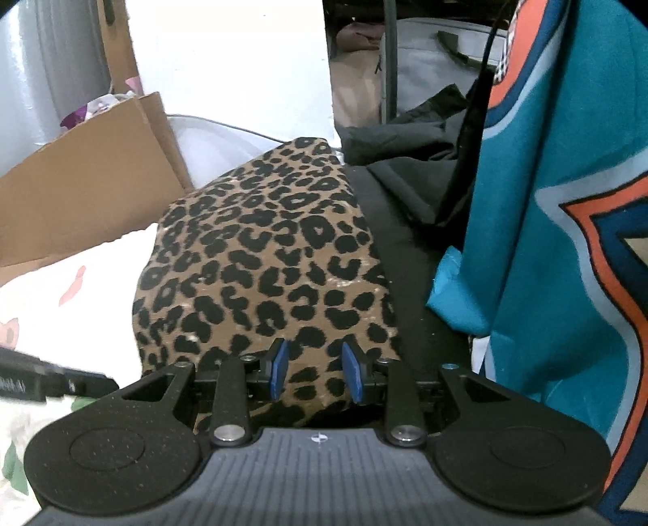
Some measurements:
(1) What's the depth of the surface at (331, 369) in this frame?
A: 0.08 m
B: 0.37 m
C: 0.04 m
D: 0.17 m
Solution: D: 0.17 m
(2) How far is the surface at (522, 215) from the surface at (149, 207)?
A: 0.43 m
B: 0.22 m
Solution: A: 0.43 m
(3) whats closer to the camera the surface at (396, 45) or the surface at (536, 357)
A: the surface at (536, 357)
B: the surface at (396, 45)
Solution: A: the surface at (536, 357)
